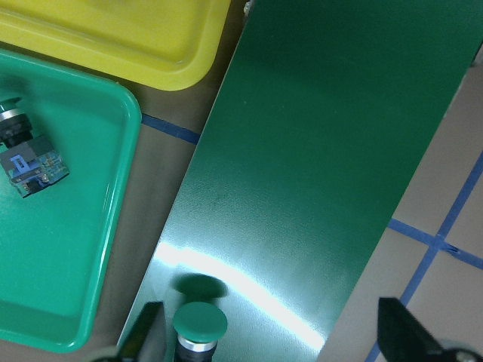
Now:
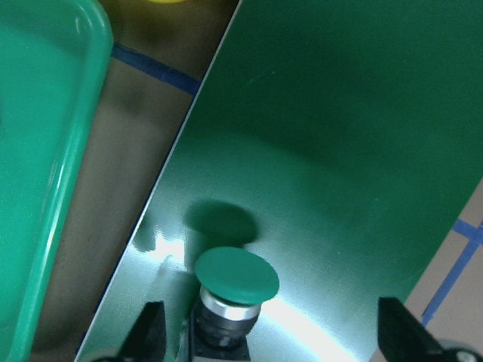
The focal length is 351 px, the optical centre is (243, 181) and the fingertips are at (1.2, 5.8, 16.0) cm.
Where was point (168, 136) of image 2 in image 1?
[182, 175]
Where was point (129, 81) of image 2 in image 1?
[154, 138]
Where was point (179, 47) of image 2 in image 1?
[187, 114]
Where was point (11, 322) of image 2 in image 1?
[78, 311]
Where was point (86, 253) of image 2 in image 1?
[128, 262]
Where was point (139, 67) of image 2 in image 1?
[160, 129]
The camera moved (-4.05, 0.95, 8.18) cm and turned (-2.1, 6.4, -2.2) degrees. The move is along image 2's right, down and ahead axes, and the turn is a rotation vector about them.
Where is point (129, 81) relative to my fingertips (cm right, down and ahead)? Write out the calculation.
Match in image 1: (154, 138)
Lens distortion: small
With the camera's turn undone = (154, 138) rotated by (2.1, -6.4, 2.2) degrees = (112, 119)
Shift in y = 119 - 81 = 38 px
Pixels from centre = 119 - 181 = -62 px
Depth = (focal length * move down - pixels from centre * move ahead) / shift = (351 * 0.95 - (-62) * 8.18) / 38 = (333.45 - (-507.16)) / 38 = 840.61 / 38 = 22.1 cm
Right of the camera = (x - centre x) * depth / focal length = (129 - 243) * 22.1 / 351 = -7.2 cm
Down from the camera = (y - centre y) * depth / focal length = (81 - 181) * 22.1 / 351 = -6.3 cm
From the fingertips = (right, down, depth) - fingertips = (-7.2, -6.3, 22.1) - (1.2, 5.8, 16.0) = (-8.4, -12.1, 6.1) cm
Between the fingers? no
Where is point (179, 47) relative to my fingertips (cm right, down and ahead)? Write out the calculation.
Match in image 1: (187, 114)
Lens distortion: small
With the camera's turn undone = (187, 114) rotated by (2.1, -6.4, 2.2) degrees = (148, 96)
Shift in y = 96 - 47 = 49 px
Pixels from centre = 96 - 181 = -85 px
Depth = (focal length * move down - pixels from centre * move ahead) / shift = (351 * 0.95 - (-85) * 8.18) / 49 = (333.45 - (-695.3)) / 49 = 1028.75 / 49 = 21.0 cm
Right of the camera = (x - centre x) * depth / focal length = (179 - 243) * 21.0 / 351 = -3.8 cm
Down from the camera = (y - centre y) * depth / focal length = (47 - 181) * 21.0 / 351 = -8.0 cm
From the fingertips = (right, down, depth) - fingertips = (-3.8, -8.0, 21.0) - (1.2, 5.8, 16.0) = (-5.0, -13.8, 5.0) cm
Between the fingers? no
